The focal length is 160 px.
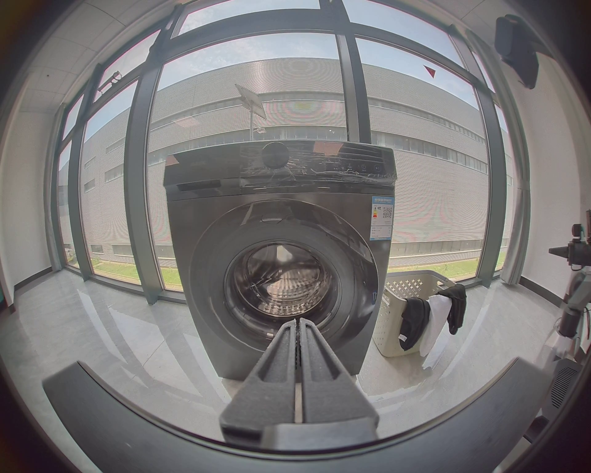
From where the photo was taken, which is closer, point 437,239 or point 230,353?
point 230,353

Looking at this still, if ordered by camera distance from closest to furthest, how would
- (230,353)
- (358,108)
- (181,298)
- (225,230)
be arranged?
1. (225,230)
2. (230,353)
3. (358,108)
4. (181,298)

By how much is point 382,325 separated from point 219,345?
0.668 meters

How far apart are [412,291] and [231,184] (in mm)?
969

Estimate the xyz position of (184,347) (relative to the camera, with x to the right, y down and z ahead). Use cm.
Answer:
(-57.7, 58.1, 62.3)

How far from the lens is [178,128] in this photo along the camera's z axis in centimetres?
80.4

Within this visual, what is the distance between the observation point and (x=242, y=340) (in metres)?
0.415

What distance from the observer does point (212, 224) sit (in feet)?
1.052

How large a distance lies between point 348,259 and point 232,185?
305 mm

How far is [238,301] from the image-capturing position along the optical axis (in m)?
0.435

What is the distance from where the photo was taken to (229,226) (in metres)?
0.328

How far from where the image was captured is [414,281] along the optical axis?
2.366 ft

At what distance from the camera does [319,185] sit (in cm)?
33.7

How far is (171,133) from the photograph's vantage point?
2.659ft

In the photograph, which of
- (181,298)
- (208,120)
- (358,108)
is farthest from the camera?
(181,298)

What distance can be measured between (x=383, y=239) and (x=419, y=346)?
0.630 m

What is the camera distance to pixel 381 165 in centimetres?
33.4

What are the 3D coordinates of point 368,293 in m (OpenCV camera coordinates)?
(0.181, 0.138, 0.359)

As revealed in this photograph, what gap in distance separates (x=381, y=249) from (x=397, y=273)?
48.1 centimetres

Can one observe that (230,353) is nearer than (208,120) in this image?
Yes

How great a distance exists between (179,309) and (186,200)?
3.339 feet

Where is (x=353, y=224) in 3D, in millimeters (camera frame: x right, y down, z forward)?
(138, -28, 366)

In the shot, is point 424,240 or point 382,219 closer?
point 382,219
